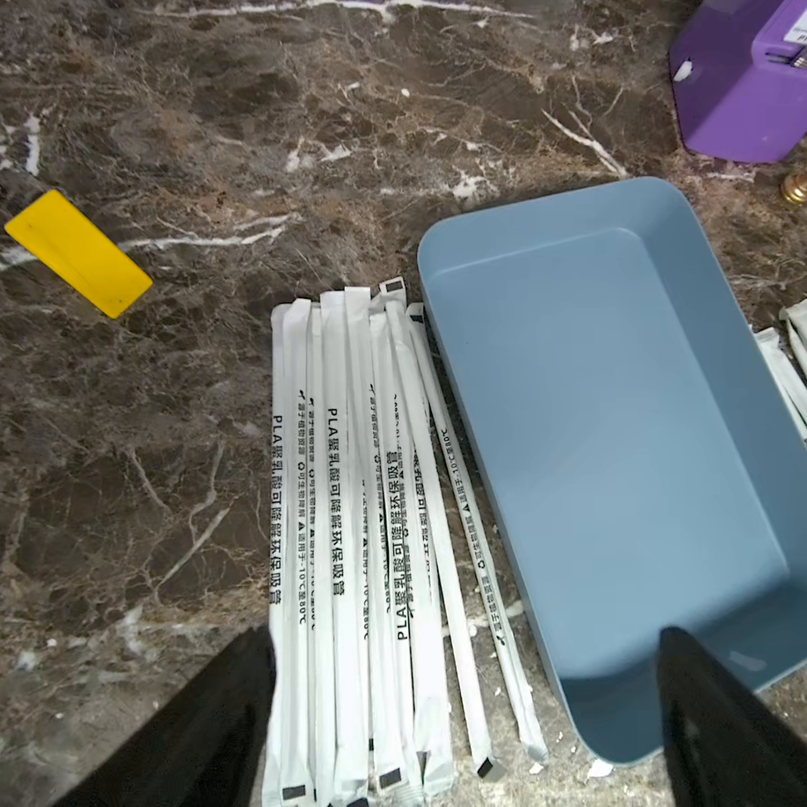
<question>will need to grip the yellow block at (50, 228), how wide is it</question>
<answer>2.9 cm</answer>
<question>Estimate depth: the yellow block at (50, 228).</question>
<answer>22.6 cm</answer>
